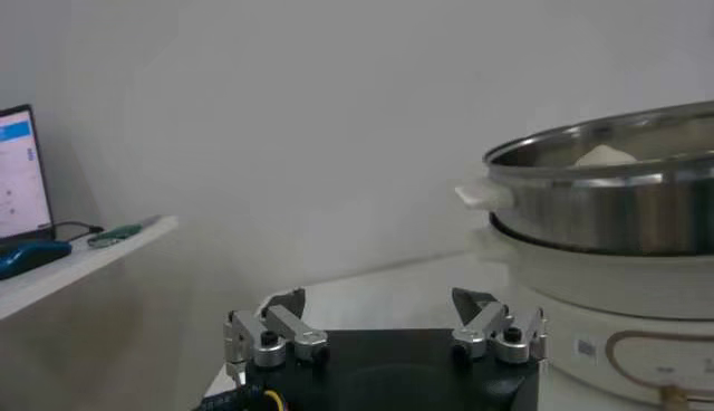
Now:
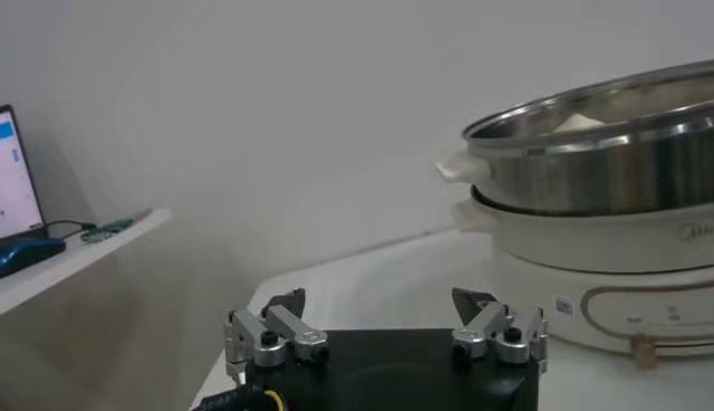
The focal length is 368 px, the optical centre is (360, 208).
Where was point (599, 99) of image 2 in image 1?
[627, 131]
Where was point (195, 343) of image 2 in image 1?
[194, 354]
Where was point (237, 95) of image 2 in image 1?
[253, 106]
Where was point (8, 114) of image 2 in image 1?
[26, 113]
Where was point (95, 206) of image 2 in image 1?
[104, 209]
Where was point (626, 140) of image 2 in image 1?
[660, 178]
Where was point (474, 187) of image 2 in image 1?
[493, 215]
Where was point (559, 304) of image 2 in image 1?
[581, 344]
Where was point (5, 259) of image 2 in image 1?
[9, 260]
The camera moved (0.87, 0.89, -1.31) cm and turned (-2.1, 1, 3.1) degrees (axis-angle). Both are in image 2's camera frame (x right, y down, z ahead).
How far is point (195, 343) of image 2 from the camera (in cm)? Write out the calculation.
Match in image 1: (194, 354)
Lens distortion: small
Without the rotation = (194, 354) rotated by (2.1, -1, -3.1) degrees = (196, 349)
Shift in y = 349 - 343 = 6 px, too small to triangulate
Depth by eye ~ 83.3 cm
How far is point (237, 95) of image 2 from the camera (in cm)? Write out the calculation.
Match in image 1: (253, 106)
Lens distortion: small
Without the rotation = (253, 106) rotated by (2.1, -1, -3.1) degrees = (239, 97)
Shift in x = 239 - 237 = 2 px, too small to triangulate
Depth by eye ~ 68.3 cm
